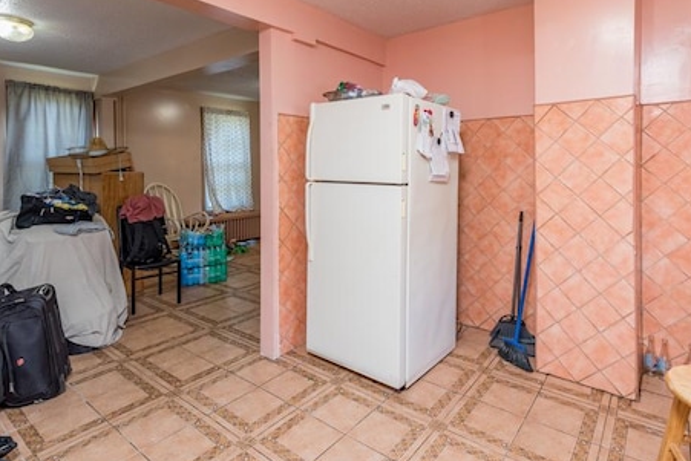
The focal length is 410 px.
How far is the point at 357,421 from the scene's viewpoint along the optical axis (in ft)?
7.08

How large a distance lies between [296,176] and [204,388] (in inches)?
56.0

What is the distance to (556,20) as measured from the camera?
2264 millimetres

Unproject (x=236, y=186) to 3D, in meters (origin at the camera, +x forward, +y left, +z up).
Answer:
(6.61, 1.76, 0.75)

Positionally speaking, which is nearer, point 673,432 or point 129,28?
point 673,432

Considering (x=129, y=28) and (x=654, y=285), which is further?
(x=129, y=28)

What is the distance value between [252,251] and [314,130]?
156 inches

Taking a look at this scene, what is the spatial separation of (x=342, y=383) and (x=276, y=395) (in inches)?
15.5

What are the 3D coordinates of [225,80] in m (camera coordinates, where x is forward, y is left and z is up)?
(5.11, 1.53, 1.95)

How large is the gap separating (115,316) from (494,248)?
2.92m

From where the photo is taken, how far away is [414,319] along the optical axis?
2.43m

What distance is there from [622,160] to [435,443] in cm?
177

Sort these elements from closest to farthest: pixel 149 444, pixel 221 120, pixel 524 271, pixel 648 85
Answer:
pixel 149 444 < pixel 648 85 < pixel 524 271 < pixel 221 120

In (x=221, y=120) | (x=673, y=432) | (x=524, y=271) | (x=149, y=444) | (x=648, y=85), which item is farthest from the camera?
(x=221, y=120)

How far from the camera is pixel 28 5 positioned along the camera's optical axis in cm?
286

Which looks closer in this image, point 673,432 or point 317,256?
point 673,432

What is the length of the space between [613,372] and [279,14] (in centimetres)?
293

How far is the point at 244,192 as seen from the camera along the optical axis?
22.0 feet

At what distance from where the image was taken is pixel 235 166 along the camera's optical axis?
6.57 meters

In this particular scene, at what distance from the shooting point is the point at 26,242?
292cm

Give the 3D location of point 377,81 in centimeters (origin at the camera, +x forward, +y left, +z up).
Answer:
(353, -29, 134)

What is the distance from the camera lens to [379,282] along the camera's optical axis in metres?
2.40

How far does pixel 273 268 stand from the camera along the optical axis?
9.20 feet
